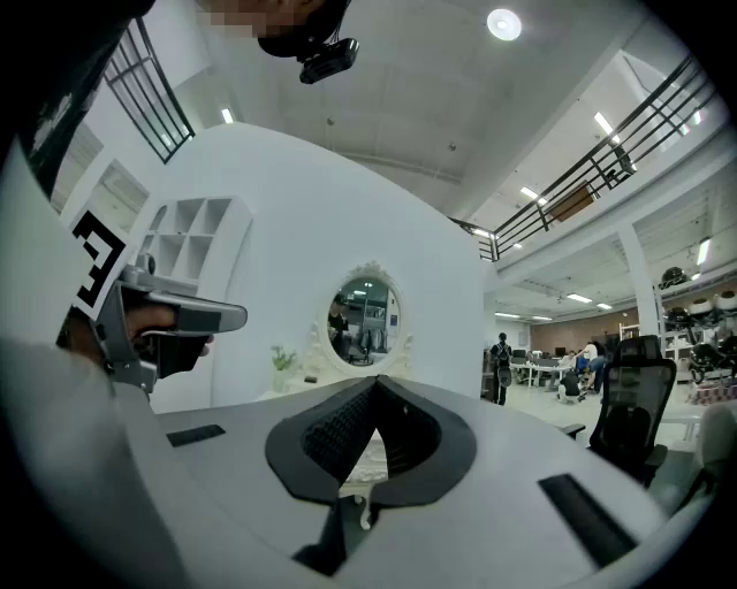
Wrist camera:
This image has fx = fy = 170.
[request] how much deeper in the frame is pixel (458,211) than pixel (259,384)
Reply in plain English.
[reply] Something like 393.2 cm.
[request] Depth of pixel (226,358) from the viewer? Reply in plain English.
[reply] Approximately 87.7 cm.
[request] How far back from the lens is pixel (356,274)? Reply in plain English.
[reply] Looks like 107.2 cm.
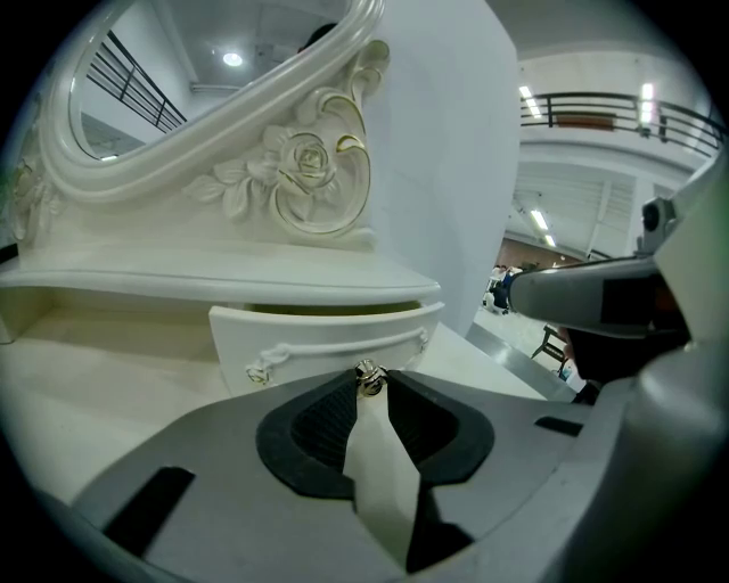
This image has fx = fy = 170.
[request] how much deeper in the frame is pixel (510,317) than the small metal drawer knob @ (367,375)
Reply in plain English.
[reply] Something like 304.0 cm.
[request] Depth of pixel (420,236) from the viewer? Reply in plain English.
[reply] Approximately 32.2 cm.
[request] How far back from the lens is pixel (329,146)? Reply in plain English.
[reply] Looks like 16.9 cm.
